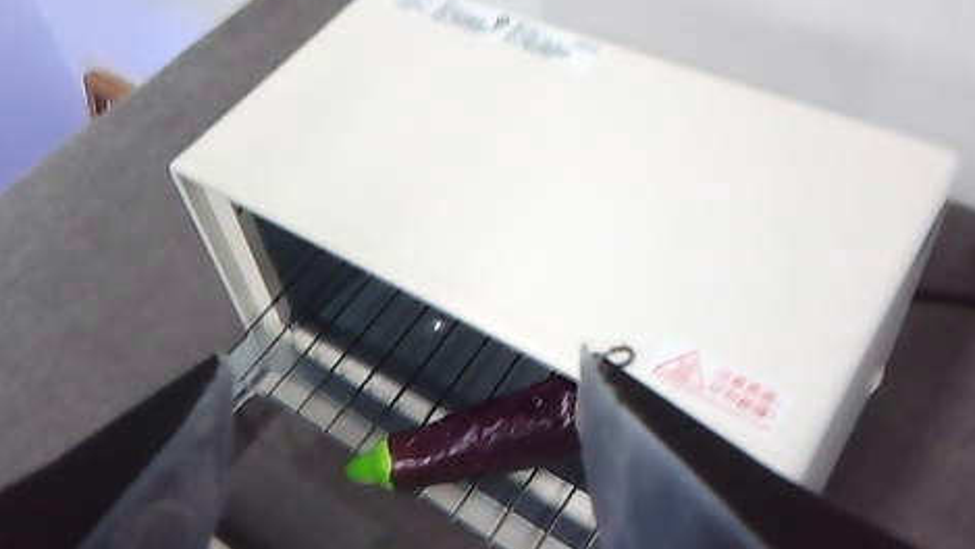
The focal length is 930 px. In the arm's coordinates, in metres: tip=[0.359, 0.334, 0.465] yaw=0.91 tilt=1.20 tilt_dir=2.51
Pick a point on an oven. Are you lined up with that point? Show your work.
Oven: pixel (605, 161)
Where the gripper would land, going straight down: below the image
Offset right in the image ≈ 0.082 m
Offset up in the image ≈ 0.284 m
Image right, in the arm's axes = (cos(yaw), sin(yaw)) = (cos(0.91), sin(0.91)) = (0.614, 0.790)
Image up, in the arm's axes = (-sin(yaw), cos(yaw)) = (-0.790, 0.614)
Move = offset right × image right + offset up × image up = 0.082 × (0.614, 0.790) + 0.284 × (-0.790, 0.614) = (-0.174, 0.239) m
Goal = tip + move = (0.359, 0.334) + (-0.174, 0.239) = (0.185, 0.573) m
Distance to move = √((-0.174)² + 0.239²) = 0.296 m
Lined up (within 0.02 m)? 0.296 ≥ 0.02, so no
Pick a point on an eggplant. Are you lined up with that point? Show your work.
Eggplant: pixel (491, 433)
Where the gripper would land, going straight down: below the image
Offset right in the image ≈ 0.015 m
Offset up in the image ≈ 0.192 m
Image right, in the arm's axes = (cos(yaw), sin(yaw)) = (cos(0.91), sin(0.91)) = (0.614, 0.790)
Image up, in the arm's axes = (-sin(yaw), cos(yaw)) = (-0.790, 0.614)
Move = offset right × image right + offset up × image up = 0.015 × (0.614, 0.790) + 0.192 × (-0.790, 0.614) = (-0.142, 0.130) m
Goal = tip + move = (0.359, 0.334) + (-0.142, 0.130) = (0.217, 0.464) m
Distance to move = √((-0.142)² + 0.130²) = 0.193 m
Lined up (within 0.02 m)? 0.193 ≥ 0.02, so no
